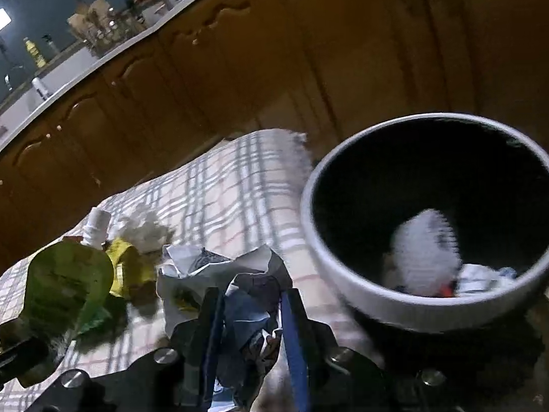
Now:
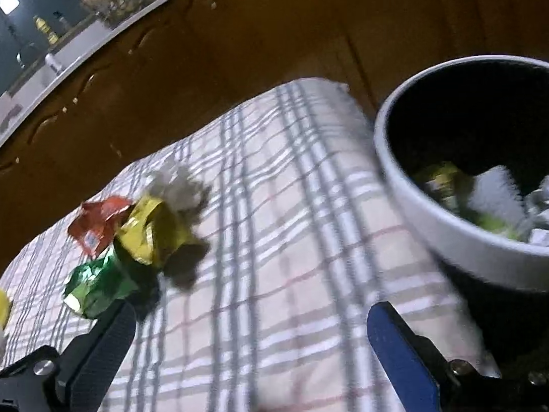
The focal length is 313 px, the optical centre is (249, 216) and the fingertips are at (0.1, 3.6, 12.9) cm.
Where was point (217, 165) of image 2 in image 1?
[181, 211]
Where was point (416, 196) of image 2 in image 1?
[325, 256]
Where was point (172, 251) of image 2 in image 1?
[138, 287]
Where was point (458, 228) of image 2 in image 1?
[355, 283]
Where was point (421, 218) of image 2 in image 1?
[329, 272]
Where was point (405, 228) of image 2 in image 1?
[319, 277]
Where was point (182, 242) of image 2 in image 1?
[146, 279]
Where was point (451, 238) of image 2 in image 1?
[350, 289]
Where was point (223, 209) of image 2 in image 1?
[182, 252]
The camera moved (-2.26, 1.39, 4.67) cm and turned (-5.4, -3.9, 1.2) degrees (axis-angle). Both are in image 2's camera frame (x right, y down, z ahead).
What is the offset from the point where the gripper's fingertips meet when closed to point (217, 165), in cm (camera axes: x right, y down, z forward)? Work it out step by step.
Same point in image 1: (181, 211)
Lens distortion: small
Without the rotation = (181, 211) rotated by (5.4, 3.9, -1.2) degrees = (202, 183)
Shift in y = 183 - 165 = 18 px
Pixels from centre = 183 - 216 = -33 px
Depth = (focal length * move down - pixels from centre * move ahead) / shift = (313 * 1.39 - (-33) * 4.67) / 18 = (435.07 - (-154.11)) / 18 = 589.18 / 18 = 32.7 cm
Right of the camera = (x - centre x) * depth / focal length = (217 - 249) * 32.7 / 313 = -3.3 cm
Down from the camera = (y - centre y) * depth / focal length = (165 - 216) * 32.7 / 313 = -5.3 cm
Offset = (right, down, depth) - fingertips = (-3.3, -5.3, 32.7) - (0.1, 3.6, 12.9) = (-3.4, -8.9, 19.8) cm
Would closing now pinch that exact spot? no
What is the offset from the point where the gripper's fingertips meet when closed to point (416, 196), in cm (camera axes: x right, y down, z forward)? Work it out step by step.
Same point in image 1: (325, 256)
Lens distortion: too large to triangulate
Depth by eye: about 13.6 cm
Right of the camera: about 8.1 cm
Down from the camera: about -1.0 cm
Offset = (right, down, depth) - fingertips = (8.1, -1.0, 13.6) - (0.1, 3.6, 12.9) = (8.0, -4.6, 0.7) cm
Would closing now pinch that exact spot? no
